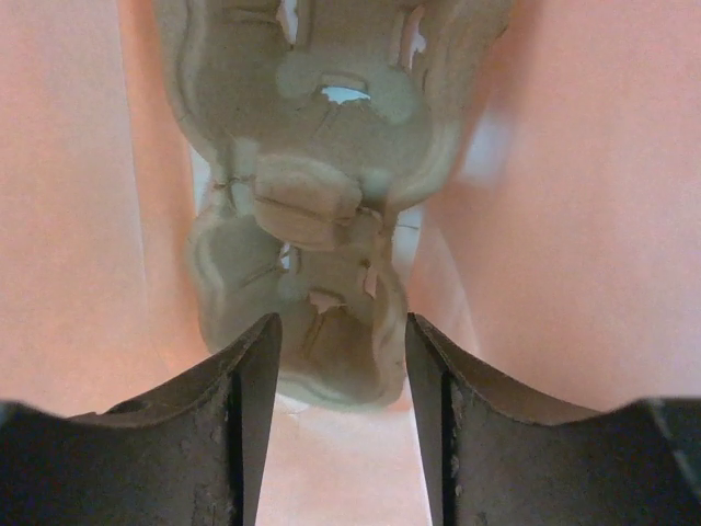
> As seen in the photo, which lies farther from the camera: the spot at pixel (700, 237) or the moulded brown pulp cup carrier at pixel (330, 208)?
spot at pixel (700, 237)
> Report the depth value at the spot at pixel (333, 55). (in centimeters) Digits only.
12.9
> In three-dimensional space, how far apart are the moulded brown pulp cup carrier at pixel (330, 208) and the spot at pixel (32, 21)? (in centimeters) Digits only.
14.1
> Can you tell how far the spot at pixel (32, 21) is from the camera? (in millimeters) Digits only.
163
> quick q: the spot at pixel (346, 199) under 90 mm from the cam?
no
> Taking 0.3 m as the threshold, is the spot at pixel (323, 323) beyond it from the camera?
no
